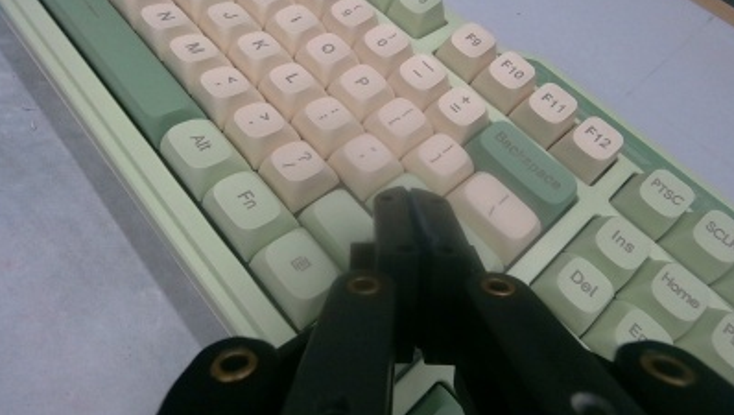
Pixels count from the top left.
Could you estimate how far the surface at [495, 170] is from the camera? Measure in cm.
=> 12.6
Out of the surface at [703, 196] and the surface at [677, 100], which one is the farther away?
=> surface at [677, 100]
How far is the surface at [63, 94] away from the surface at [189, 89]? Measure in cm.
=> 4.3
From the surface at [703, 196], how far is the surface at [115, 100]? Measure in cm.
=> 20.2
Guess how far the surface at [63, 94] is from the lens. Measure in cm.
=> 13.3
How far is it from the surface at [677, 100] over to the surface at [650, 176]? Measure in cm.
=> 13.8
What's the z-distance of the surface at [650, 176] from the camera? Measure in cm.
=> 12.6
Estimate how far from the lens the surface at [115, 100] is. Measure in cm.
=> 13.0
